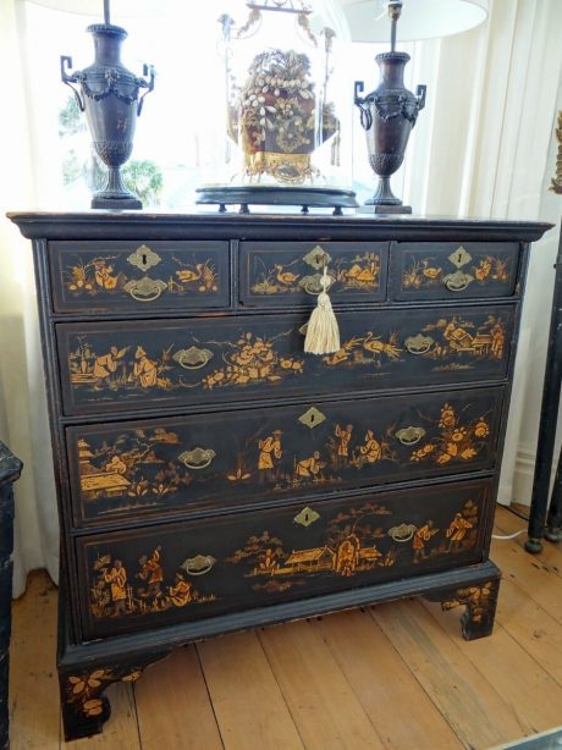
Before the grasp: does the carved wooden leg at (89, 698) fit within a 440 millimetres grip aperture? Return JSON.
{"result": true}
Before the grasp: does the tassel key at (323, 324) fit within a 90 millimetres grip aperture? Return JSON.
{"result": true}
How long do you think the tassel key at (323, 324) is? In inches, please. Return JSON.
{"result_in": 6.4}
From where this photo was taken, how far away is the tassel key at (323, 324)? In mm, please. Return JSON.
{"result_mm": 1646}
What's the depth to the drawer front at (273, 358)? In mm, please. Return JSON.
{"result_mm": 1683}
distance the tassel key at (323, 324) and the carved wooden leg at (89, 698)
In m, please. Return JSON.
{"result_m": 0.860}
